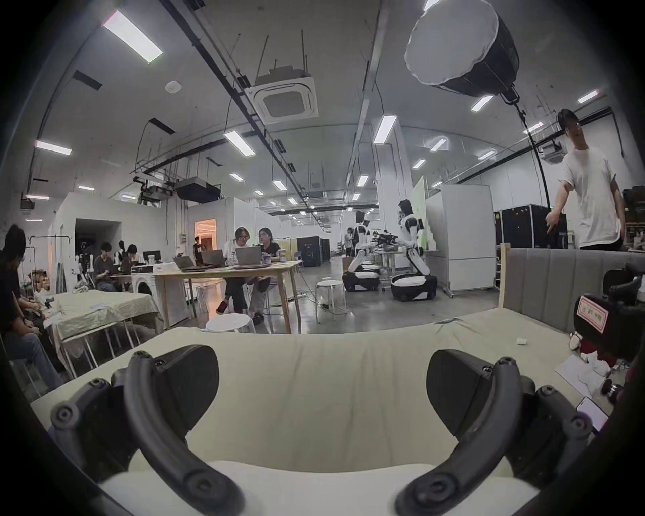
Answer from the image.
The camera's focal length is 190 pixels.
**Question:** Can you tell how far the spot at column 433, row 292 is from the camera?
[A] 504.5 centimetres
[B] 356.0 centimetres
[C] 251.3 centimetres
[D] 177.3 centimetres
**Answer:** [C]

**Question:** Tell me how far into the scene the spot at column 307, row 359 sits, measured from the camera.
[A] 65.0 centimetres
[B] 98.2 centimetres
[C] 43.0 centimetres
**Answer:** [A]

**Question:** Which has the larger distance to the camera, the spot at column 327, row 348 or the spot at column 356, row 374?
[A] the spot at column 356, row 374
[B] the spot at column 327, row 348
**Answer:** [B]

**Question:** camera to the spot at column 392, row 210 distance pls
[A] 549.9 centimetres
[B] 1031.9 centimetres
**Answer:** [A]

